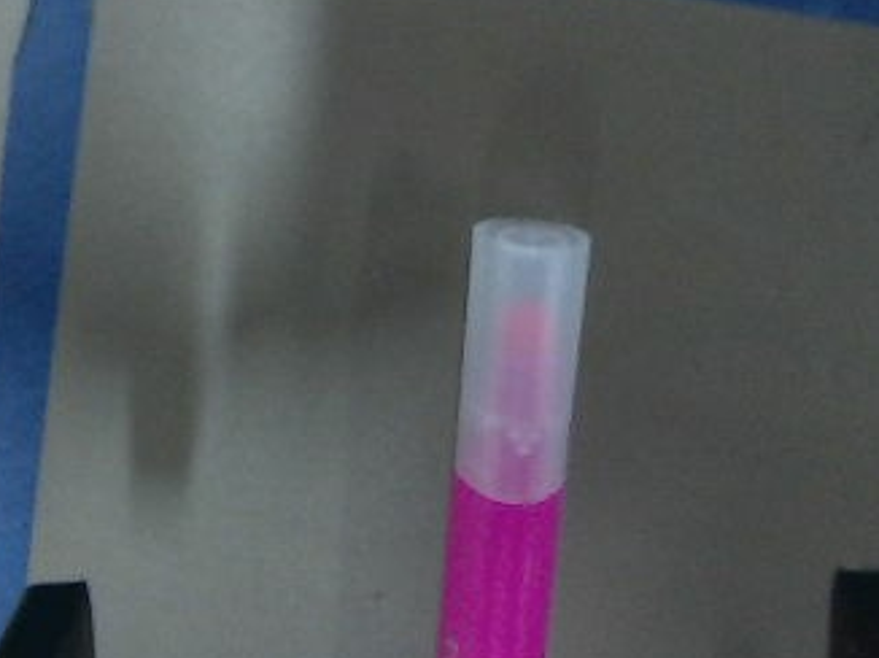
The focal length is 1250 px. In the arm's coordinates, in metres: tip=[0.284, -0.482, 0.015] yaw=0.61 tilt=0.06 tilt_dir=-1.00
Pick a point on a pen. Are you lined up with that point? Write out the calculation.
Pen: pixel (510, 591)
Going straight down, the gripper lands at: (444, 528)
Gap right in the image ≈ 0.010 m
Gap up in the image ≈ -0.009 m
Image right, in the arm's axes = (cos(yaw), sin(yaw)) = (cos(0.61), sin(0.61)) = (0.820, 0.573)
Image up, in the arm's axes = (-sin(yaw), cos(yaw)) = (-0.573, 0.820)
Move = gap right · image right + gap up · image up = 0.010 · (0.820, 0.573) + (-0.009) · (-0.573, 0.820) = (0.013, -0.002) m
Goal = tip + move = (0.284, -0.482) + (0.013, -0.002) = (0.297, -0.484) m
Distance to move = √(0.013² + (-0.002)²) = 0.013 m
Lined up (within 0.02 m)? 0.013 < 0.02, so yes
